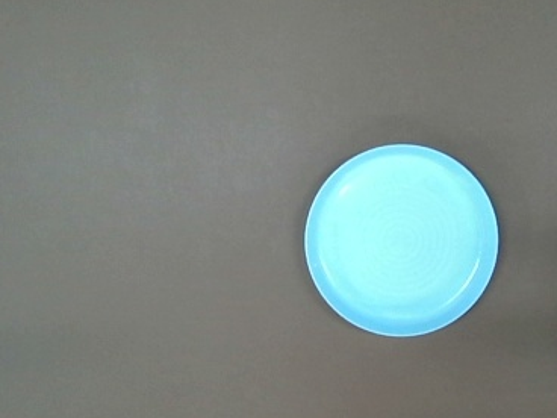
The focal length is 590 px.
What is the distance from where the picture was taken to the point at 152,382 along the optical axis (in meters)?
0.63

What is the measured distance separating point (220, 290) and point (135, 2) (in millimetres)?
293

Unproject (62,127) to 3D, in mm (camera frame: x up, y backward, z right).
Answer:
(79, -633, -214)

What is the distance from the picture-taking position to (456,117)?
55.9 centimetres

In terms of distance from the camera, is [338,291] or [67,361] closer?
[338,291]

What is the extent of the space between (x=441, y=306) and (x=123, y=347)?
33.5 cm

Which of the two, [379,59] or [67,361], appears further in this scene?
[67,361]

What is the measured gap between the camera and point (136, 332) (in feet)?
2.06

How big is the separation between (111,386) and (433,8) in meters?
0.51

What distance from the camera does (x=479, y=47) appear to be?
55.3 centimetres

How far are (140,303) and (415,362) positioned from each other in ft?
0.96

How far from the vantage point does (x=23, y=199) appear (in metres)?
0.64

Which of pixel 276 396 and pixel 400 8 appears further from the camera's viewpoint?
pixel 276 396

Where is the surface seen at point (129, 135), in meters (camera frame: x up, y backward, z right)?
(0.072, -0.620, -0.147)

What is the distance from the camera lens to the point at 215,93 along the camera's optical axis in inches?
23.70

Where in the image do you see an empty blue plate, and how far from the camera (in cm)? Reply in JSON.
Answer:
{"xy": [401, 240], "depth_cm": 57.0}

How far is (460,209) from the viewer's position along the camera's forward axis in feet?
1.82

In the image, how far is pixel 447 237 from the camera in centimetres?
56.1
